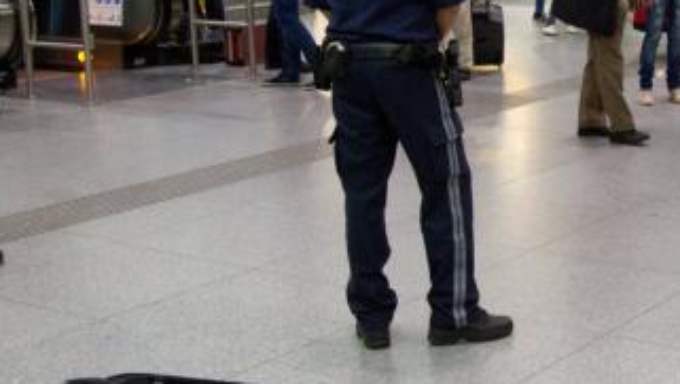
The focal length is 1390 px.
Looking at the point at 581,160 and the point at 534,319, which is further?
the point at 581,160

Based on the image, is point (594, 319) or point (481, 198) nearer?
point (594, 319)

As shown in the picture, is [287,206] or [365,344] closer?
[365,344]

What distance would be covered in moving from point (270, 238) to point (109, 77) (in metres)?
5.45

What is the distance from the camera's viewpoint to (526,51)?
466 inches

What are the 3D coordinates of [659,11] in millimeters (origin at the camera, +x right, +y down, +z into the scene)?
(2114, -1191, 9075)

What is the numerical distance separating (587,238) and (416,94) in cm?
179

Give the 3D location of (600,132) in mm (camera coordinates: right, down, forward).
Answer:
(1490, -338, 7897)

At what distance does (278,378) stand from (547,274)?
1.40 metres

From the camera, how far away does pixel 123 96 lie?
10.1 m

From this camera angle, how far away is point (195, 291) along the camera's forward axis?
5265mm

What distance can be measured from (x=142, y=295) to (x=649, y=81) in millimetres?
4677

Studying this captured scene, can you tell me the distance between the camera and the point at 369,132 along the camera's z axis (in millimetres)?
4345

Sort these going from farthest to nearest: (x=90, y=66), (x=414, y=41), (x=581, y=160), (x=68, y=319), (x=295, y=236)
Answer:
(x=90, y=66), (x=581, y=160), (x=295, y=236), (x=68, y=319), (x=414, y=41)

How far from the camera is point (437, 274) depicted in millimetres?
4485

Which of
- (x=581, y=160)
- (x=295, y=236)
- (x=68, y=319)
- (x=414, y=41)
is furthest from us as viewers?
(x=581, y=160)

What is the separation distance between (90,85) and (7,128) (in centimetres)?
96

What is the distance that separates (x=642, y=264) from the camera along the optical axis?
5378 mm

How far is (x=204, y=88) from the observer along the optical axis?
10.4 meters

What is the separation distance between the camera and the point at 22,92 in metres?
10.4

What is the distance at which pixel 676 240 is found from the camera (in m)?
5.69

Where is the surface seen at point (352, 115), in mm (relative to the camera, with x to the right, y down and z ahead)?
(40, -237, 4343)

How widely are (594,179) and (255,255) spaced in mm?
2004
